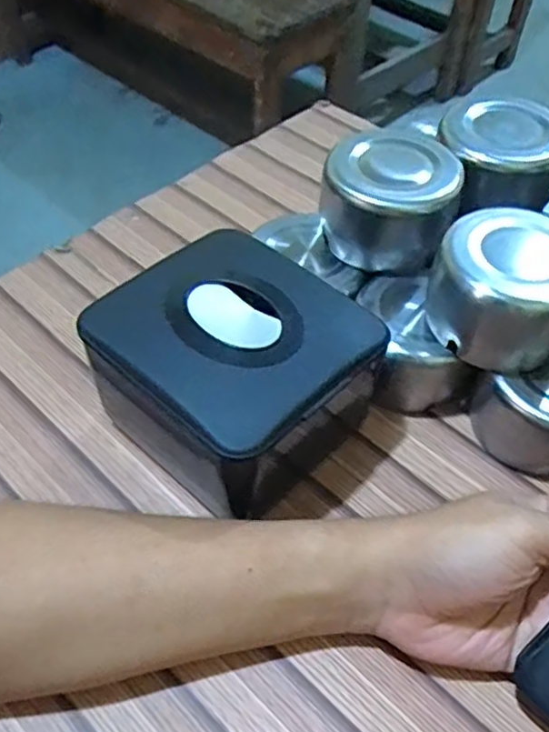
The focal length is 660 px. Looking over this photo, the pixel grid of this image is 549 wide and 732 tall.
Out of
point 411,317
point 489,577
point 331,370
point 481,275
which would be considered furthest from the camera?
point 411,317

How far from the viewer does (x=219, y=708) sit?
0.29 metres

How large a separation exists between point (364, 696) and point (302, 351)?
0.17 meters

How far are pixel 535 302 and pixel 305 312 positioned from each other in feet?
0.39

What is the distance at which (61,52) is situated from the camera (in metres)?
2.09

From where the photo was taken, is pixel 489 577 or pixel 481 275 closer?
pixel 489 577

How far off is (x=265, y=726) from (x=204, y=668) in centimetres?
3.8

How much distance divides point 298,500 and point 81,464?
0.420ft

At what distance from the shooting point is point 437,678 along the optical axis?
304 millimetres

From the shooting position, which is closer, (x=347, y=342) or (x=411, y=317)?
(x=347, y=342)

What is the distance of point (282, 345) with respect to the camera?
0.32m

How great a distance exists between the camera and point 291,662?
308mm

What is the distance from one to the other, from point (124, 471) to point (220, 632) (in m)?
0.12

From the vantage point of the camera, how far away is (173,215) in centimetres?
55.1

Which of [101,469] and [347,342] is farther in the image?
[101,469]

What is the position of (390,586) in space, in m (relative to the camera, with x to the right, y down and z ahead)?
(0.052, 0.098, 0.286)

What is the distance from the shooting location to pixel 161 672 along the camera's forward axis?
298mm

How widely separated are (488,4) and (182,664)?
218.9cm

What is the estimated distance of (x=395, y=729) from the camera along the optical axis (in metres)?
0.29

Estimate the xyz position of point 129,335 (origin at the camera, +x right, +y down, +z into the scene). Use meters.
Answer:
(-0.072, -0.015, 0.328)

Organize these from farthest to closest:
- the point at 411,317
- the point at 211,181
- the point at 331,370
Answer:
the point at 211,181 > the point at 411,317 > the point at 331,370

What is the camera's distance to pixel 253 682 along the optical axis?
0.30 metres

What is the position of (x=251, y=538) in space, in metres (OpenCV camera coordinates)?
(-0.011, 0.079, 0.294)
